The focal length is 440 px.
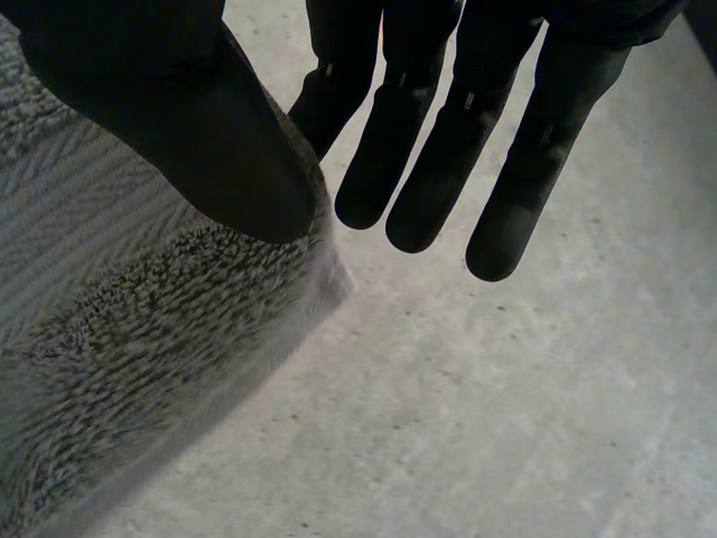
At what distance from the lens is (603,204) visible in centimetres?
68.4

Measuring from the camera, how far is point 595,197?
679mm

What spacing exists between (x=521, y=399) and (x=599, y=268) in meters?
0.241

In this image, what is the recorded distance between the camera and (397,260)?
0.568 m

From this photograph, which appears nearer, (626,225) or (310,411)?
(310,411)

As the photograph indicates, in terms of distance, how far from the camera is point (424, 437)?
0.572 m

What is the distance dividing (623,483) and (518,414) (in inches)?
9.22

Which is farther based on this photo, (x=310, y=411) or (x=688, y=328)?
(x=688, y=328)

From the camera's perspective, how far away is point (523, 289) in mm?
631

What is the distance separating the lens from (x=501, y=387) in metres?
0.613

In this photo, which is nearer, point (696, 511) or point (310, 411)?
point (310, 411)

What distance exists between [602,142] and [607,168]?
0.136 feet

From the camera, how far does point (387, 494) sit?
0.552 m

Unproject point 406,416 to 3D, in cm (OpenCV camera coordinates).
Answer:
(6.6, 19.3, 56.4)

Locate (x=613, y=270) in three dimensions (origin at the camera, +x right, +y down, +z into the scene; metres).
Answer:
(0.406, 0.008, 0.687)

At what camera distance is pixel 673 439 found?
71.6cm

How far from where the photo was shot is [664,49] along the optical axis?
74.2cm

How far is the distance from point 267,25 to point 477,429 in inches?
22.56

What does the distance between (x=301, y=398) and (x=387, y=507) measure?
0.594ft

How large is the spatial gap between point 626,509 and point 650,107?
25.43 inches

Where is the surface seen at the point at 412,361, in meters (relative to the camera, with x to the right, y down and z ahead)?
(0.075, 0.124, 0.570)
